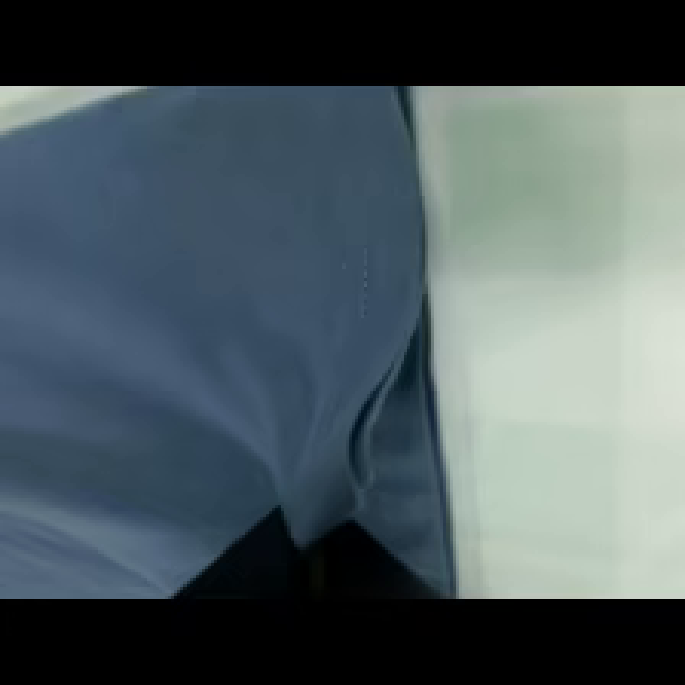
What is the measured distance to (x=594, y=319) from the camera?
0.581 feet

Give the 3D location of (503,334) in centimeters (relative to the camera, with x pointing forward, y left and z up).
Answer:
(19.0, -5.6, 1.2)

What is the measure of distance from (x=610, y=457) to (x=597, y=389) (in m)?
0.019

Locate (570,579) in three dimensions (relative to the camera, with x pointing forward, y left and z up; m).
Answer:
(0.210, -0.082, -0.060)

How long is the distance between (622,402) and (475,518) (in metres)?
0.059

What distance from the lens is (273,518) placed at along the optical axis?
0.176m

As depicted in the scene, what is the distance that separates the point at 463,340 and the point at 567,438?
3.9 cm

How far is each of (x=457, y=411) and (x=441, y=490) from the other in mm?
29

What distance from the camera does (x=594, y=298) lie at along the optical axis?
0.175m

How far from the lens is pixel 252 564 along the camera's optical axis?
0.481 ft

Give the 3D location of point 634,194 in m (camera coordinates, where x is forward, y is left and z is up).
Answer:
(0.162, -0.077, 0.043)

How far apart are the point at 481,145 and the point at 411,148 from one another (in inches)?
0.71

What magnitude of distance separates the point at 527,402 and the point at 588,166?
64 millimetres

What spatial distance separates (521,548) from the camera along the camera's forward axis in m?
0.215

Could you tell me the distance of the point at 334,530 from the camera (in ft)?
0.549

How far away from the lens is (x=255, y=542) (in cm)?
15.8

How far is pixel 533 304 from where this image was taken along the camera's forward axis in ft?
0.600

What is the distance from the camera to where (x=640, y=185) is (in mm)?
161
